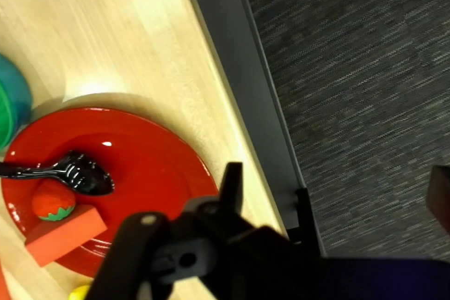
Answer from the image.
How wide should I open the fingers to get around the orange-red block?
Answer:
1.5 in
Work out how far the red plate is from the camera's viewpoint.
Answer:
15.7 in
